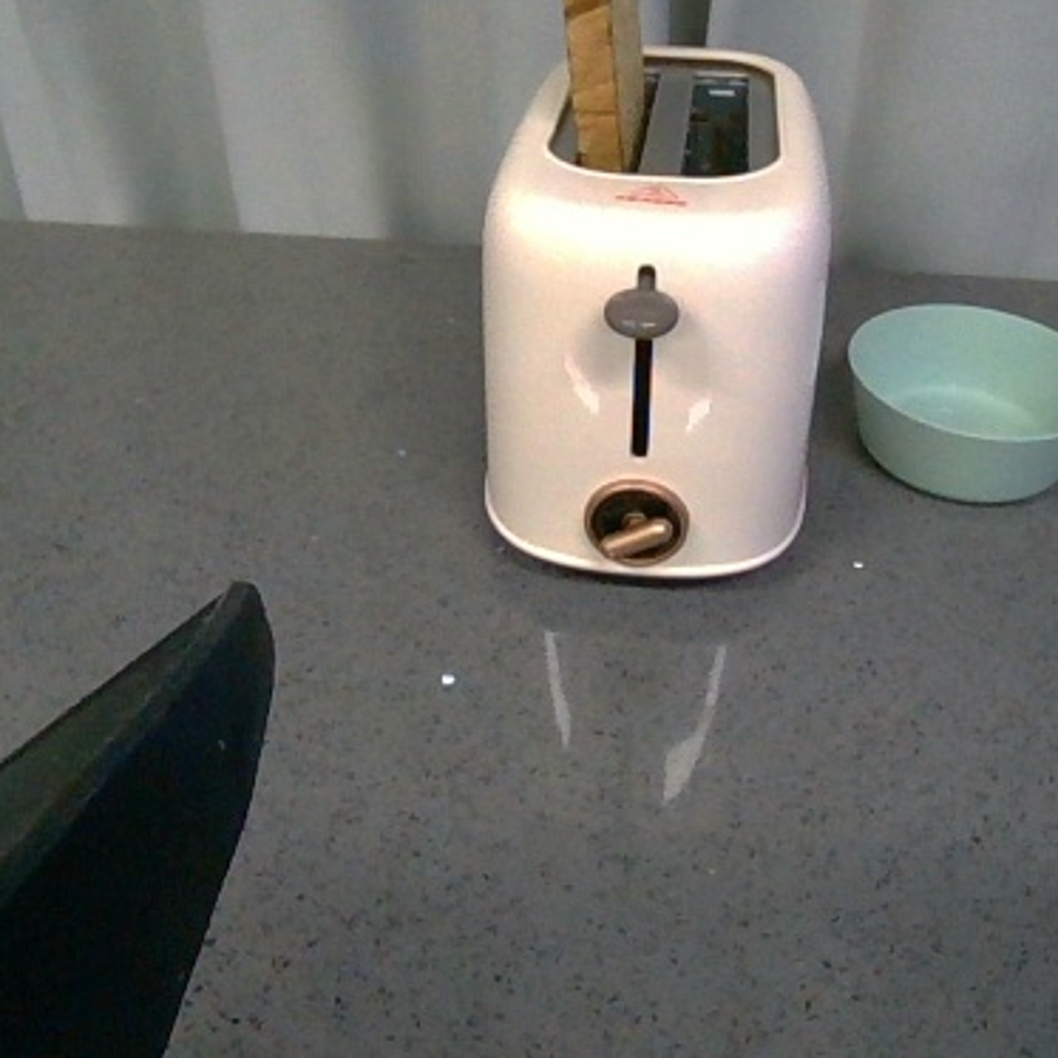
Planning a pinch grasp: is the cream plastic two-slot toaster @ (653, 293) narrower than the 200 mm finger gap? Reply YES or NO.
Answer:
YES.
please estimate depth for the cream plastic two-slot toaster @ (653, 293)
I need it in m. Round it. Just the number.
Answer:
0.37
